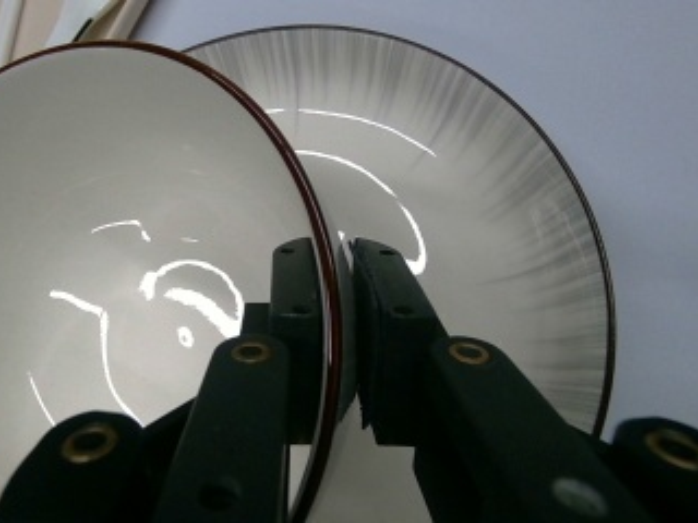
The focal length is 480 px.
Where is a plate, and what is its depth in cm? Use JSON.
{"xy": [441, 175], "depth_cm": 14.9}
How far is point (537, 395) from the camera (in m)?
0.061
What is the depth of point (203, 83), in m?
0.100
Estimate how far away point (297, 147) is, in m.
0.170
